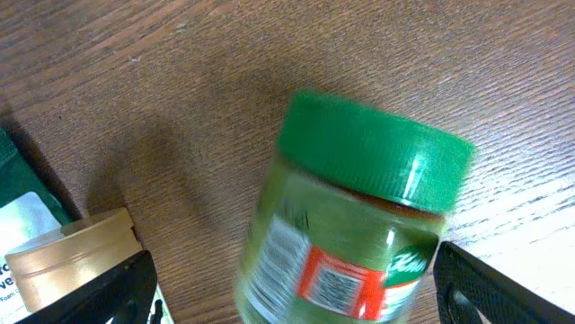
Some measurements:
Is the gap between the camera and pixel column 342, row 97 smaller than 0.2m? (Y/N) Y
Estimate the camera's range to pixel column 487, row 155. About 0.142m
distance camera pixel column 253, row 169 About 0.150m
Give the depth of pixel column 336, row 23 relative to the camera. About 0.136m
